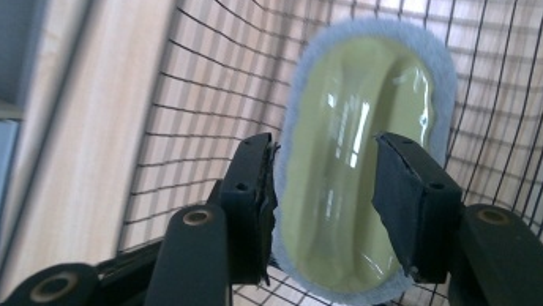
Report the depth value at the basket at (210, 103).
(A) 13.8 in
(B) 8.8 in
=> (B) 8.8 in
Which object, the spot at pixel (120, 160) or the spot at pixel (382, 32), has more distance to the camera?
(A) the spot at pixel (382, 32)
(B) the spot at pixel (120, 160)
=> (B) the spot at pixel (120, 160)
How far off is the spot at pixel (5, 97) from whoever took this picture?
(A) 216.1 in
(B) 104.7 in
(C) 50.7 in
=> (C) 50.7 in
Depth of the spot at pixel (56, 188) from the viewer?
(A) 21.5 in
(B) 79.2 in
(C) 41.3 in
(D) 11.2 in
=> (D) 11.2 in
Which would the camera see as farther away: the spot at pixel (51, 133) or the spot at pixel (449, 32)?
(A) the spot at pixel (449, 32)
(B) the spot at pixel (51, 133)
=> (B) the spot at pixel (51, 133)
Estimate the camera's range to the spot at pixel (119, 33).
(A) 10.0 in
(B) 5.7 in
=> (A) 10.0 in
